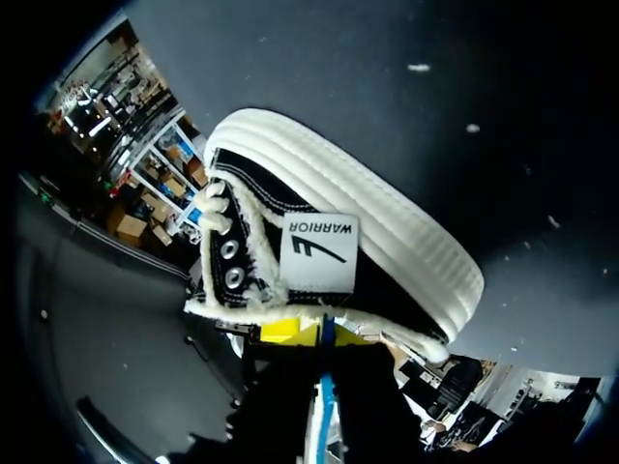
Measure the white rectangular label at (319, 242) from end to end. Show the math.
Real span ≈ 3.6 cm
Edges: (318, 291), (320, 214)
Span in the image = sqrt((320 - 318)^2 + (291 - 214)^2) = 77 px
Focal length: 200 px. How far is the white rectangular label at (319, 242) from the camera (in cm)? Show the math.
Distance from the camera = focal length * real span / span in the image = 200 * 3.6 / 77 = 9.4 cm
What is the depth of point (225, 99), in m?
0.13
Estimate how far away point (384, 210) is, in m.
0.09
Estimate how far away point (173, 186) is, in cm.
209.9
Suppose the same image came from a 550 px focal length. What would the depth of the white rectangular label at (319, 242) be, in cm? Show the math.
Distance from the camera = focal length * real span / span in the image = 550 * 3.6 / 77 = 25.7 cm
